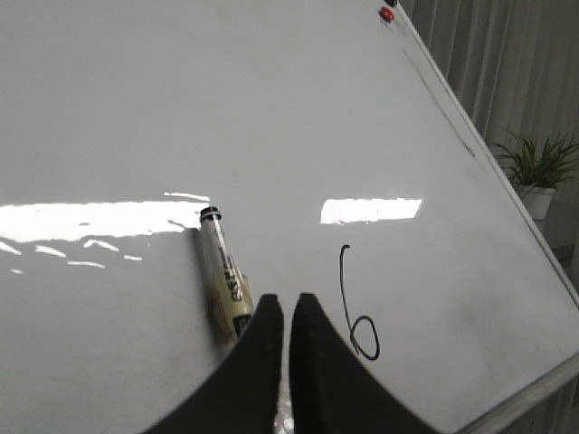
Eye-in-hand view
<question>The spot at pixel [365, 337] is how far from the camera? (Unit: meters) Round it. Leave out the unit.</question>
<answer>0.34</answer>
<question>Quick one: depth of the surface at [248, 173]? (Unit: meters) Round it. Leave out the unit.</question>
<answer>0.36</answer>
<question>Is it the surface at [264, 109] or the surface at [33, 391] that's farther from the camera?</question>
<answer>surface at [264, 109]</answer>
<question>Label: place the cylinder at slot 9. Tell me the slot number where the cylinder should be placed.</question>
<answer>The cylinder should be placed at slot 9.</answer>
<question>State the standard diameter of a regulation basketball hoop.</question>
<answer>18 inches (about 46 cm)</answer>
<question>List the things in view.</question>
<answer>In view are a pale, shiny surface, a silver and yellow cylinder with a dark end, a thin dark curved item, a small red item, a potted plant, vertical grey folds or panels in the background, and dark gripper fingers.</answer>
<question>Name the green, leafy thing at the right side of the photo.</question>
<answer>It is a potted plant.</answer>
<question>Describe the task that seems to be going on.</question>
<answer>A gripper seems to be reaching toward a silver and yellow cylindrical object on a pale surface, perhaps to pick it up.</answer>
